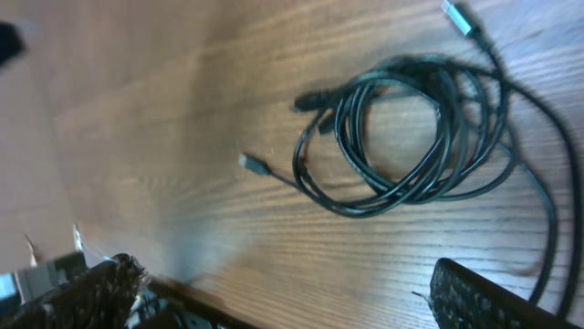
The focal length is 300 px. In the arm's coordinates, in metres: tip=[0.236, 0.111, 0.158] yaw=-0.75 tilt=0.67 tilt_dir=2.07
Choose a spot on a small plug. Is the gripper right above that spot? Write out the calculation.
Small plug: at (254, 164)
Spot straight below the gripper: (413, 176)
Offset right in the picture ≈ -0.181 m
Offset up in the picture ≈ -0.024 m (as if seen from straight overhead; perspective puts the point's pixel above the landing spot)
Picture right, in the arm's axes = (cos(yaw), sin(yaw)) = (cos(-0.75), sin(-0.75)) = (0.732, -0.682)
Picture up, in the arm's axes = (-sin(yaw), cos(yaw)) = (0.682, 0.732)
Move = offset right × picture right + offset up × picture up = -0.181 × (0.732, -0.682) + (-0.024) × (0.682, 0.732) = (-0.149, 0.106) m
New position = tip + move = (0.236, 0.111) + (-0.149, 0.106) = (0.087, 0.217) m
Length of the move = √((-0.149)² + 0.106²) = 0.183 m
Lined up (within 0.02 m)? 0.183 ≥ 0.02, so no
